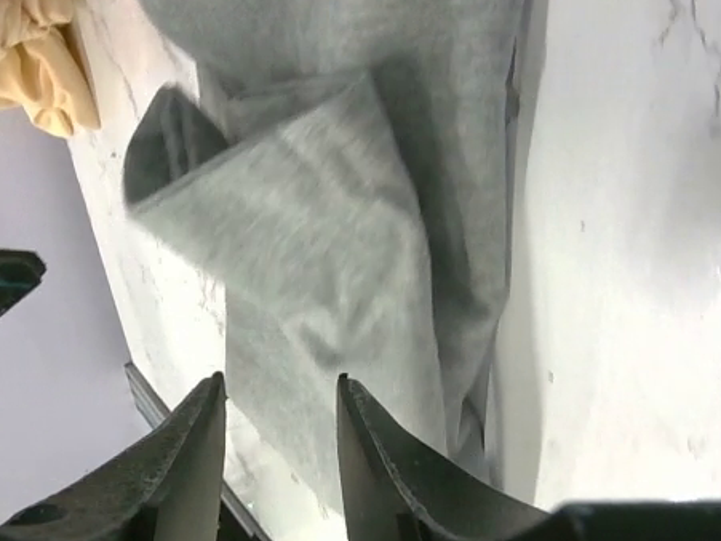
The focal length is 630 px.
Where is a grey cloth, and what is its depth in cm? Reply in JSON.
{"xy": [282, 5], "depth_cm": 22.6}
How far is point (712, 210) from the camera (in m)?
0.141
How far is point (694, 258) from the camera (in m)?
0.149
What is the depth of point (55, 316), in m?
0.819
